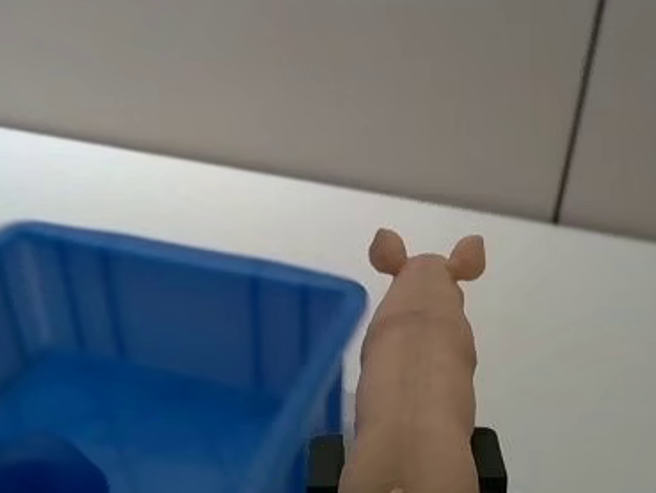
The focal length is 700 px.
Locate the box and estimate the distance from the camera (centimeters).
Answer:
(171, 253), 32.2 centimeters

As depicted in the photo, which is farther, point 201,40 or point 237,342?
point 201,40

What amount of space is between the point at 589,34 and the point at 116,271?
1.094ft

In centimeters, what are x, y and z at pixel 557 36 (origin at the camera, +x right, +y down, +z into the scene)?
(15.3, -14.0, 46.3)

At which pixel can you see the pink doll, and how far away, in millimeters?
(416, 376), 162 millimeters

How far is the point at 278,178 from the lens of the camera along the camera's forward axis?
56.3cm

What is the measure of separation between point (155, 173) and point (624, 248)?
14.17 inches

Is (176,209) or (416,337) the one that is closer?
(416,337)

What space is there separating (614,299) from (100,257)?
1.004 ft

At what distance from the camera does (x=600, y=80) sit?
18.39 inches

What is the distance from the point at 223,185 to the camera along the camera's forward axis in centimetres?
55.0

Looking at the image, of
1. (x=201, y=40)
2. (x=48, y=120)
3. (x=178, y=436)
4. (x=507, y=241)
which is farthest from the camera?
(x=48, y=120)

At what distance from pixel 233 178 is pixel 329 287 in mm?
279

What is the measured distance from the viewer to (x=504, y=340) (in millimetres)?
397

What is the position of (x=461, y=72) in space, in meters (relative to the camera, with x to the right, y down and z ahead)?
(0.095, -0.123, 0.495)

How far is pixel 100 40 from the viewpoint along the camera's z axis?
1.885 feet

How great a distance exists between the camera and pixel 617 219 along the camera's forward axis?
50.8 cm

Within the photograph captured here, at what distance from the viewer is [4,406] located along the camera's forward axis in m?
0.336

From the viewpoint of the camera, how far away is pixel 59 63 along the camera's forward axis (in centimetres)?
59.7
